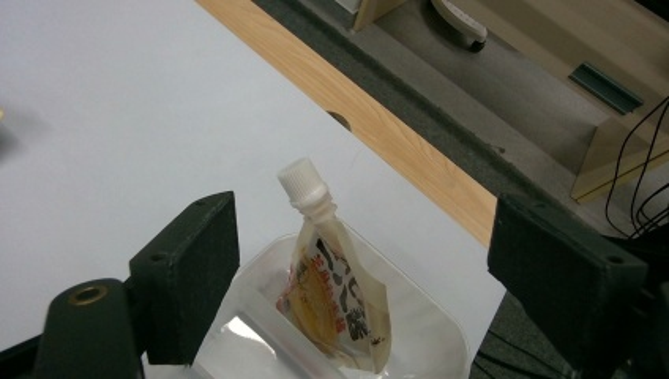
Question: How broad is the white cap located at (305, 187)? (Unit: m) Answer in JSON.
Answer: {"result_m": 0.017}

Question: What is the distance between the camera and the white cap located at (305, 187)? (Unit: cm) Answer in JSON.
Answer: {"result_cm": 15.0}

